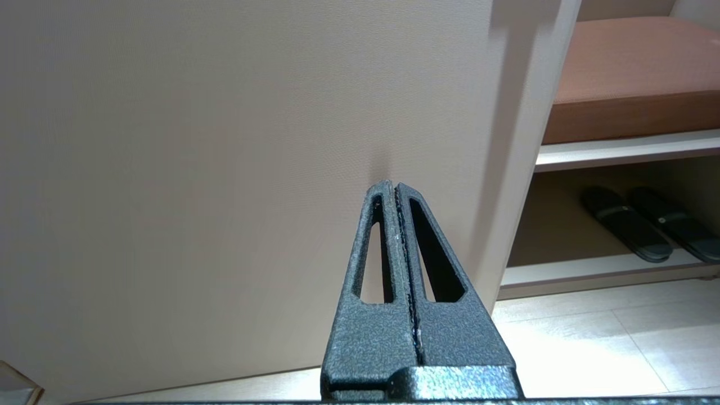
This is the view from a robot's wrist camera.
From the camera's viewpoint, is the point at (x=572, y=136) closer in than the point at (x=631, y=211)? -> yes
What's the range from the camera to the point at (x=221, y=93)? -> Maybe 16.2 inches.
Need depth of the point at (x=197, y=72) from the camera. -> That's 15.4 inches.
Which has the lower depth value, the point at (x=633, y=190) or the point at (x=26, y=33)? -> I'd say the point at (x=26, y=33).
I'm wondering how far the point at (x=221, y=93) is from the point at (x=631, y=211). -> Close to 43.1 inches.
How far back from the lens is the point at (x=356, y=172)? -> 19.7 inches from the camera.
